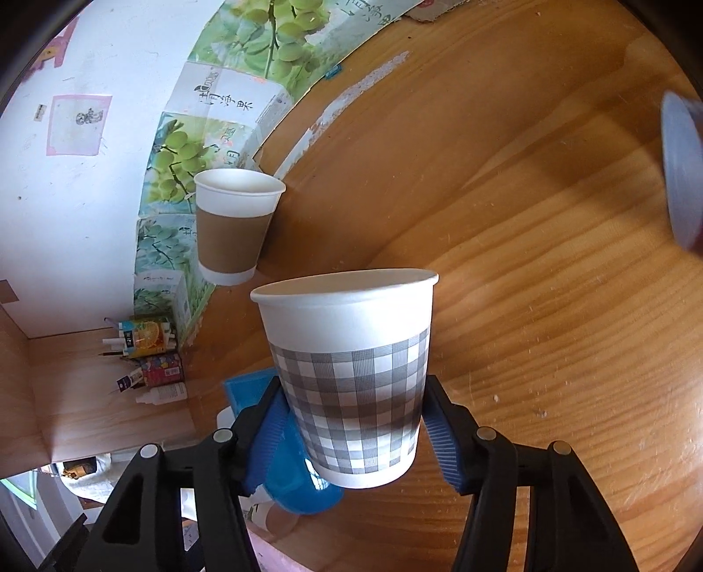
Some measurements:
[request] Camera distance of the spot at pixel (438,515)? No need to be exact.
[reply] roughly 13cm
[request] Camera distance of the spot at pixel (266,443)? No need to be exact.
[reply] roughly 8cm
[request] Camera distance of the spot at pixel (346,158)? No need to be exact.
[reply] roughly 15cm
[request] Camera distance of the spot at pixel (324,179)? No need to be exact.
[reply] roughly 16cm
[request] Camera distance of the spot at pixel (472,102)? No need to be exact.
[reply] roughly 9cm
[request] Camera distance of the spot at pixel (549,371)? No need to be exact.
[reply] roughly 9cm
